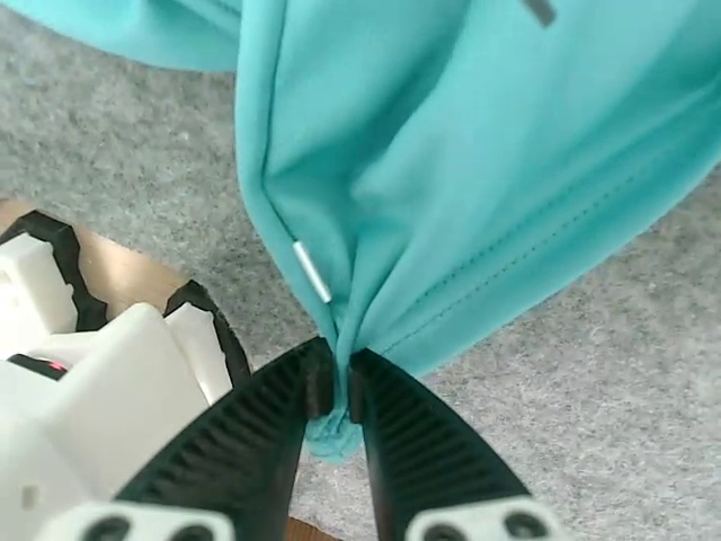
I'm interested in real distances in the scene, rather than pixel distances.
What is the Euclidean distance between the spot at <195, 133> and the spot at <83, 306>? No need to be exact.
Around 8 centimetres
What's the distance between the spot at <558, 274> and the spot at <303, 335>? No need to be exact.
Around 8 centimetres
Compute the depth of the spot at <349, 363> in camera coordinates. No need to be exact.
Around 13 centimetres
Are the camera and the spot at <195, 133> separated by more than 30 centimetres?
No
From this vantage point, how far off is the spot at <303, 335>? No need to be exact.
Around 17 centimetres
Which one is closer up, the spot at <83, 306> or the spot at <239, 480>?
The spot at <239, 480>
The spot at <341, 475> — depth? No need to be exact.
Around 20 centimetres
